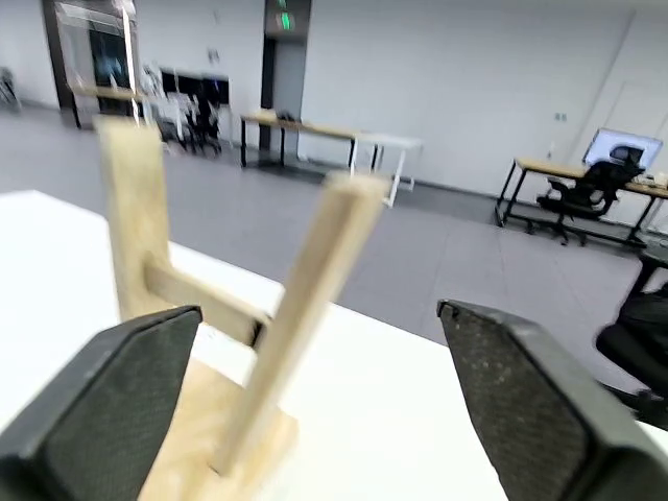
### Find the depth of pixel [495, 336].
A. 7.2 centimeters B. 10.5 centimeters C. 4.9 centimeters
A. 7.2 centimeters

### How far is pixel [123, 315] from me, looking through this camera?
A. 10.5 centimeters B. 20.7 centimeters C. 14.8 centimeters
B. 20.7 centimeters

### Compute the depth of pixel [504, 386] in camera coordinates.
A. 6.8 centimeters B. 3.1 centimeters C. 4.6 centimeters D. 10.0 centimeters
A. 6.8 centimeters

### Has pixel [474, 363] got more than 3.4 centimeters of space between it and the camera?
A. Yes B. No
A. Yes

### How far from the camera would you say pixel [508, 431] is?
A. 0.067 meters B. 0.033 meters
A. 0.067 meters

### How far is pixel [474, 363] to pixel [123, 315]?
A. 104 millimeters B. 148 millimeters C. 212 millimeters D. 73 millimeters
C. 212 millimeters

